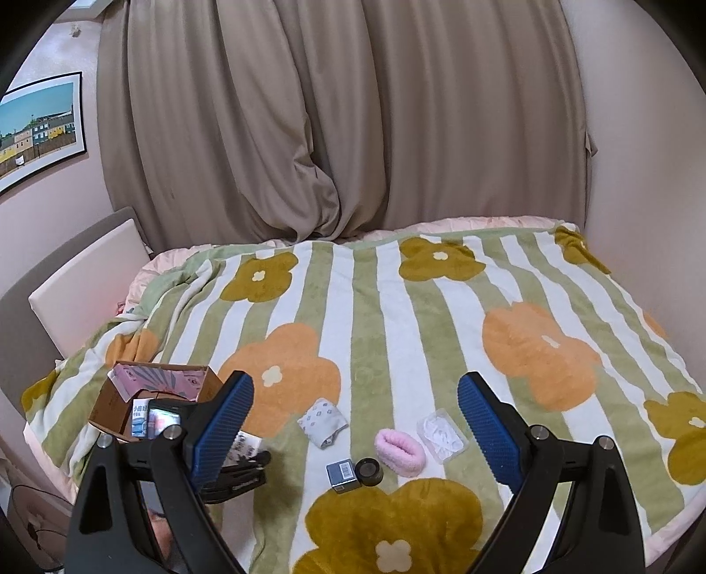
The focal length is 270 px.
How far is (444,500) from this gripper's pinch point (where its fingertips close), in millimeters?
287

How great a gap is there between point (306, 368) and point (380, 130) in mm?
793

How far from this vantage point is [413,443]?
321 millimetres

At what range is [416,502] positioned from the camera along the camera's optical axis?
27.2 centimetres

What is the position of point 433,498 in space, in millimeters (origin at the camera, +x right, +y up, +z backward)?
(105, -259, -272)

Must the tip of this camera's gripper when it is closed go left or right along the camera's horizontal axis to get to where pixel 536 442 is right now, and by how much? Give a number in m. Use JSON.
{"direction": "right", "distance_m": 0.059}

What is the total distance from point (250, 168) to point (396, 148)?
0.55m

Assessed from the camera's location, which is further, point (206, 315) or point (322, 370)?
point (206, 315)

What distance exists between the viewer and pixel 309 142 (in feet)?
2.68

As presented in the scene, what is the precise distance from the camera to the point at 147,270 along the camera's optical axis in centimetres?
87.1

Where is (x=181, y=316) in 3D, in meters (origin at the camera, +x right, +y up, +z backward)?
(-0.511, -0.049, -0.686)

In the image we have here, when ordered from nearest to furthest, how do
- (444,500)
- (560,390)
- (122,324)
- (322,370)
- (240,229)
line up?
(444,500) < (560,390) < (322,370) < (122,324) < (240,229)

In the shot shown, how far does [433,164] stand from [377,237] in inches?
14.54

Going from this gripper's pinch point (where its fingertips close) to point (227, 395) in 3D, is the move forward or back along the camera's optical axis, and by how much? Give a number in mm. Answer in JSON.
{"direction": "back", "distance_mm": 36}

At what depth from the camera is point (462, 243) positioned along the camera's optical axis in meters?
0.80

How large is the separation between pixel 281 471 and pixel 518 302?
56.8 cm

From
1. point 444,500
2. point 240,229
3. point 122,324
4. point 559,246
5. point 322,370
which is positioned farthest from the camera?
point 240,229

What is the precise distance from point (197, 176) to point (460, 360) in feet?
3.87

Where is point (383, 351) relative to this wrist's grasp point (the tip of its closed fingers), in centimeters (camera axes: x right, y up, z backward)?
(5.6, -6.1, -37.6)

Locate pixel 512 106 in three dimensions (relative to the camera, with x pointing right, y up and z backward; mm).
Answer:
(610, 739, -695)

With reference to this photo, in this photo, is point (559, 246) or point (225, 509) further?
point (559, 246)

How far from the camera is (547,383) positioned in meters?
0.35

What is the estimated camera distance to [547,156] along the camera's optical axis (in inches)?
30.73

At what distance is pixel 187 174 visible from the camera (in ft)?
3.05

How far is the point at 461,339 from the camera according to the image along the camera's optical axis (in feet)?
1.56

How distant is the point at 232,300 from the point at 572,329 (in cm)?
89.0

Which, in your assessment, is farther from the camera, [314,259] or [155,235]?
[155,235]
